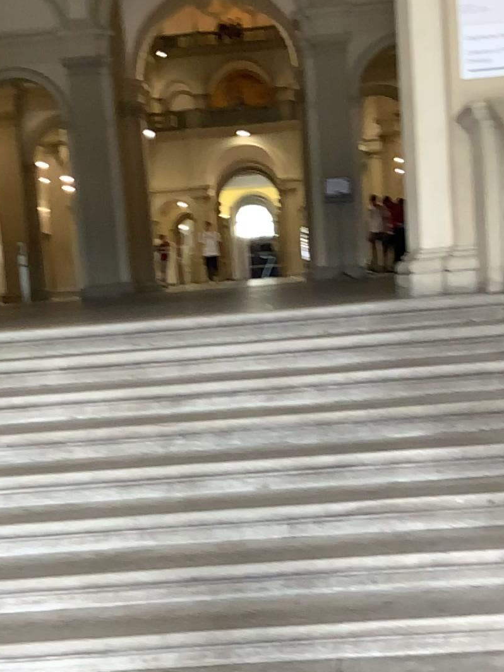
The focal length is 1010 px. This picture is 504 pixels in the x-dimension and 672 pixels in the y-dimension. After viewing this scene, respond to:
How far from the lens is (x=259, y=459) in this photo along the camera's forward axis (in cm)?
452

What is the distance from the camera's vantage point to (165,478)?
4.51 meters

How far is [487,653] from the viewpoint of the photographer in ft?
11.3

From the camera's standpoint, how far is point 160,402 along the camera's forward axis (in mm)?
4976

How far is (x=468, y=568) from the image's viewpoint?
12.5 ft
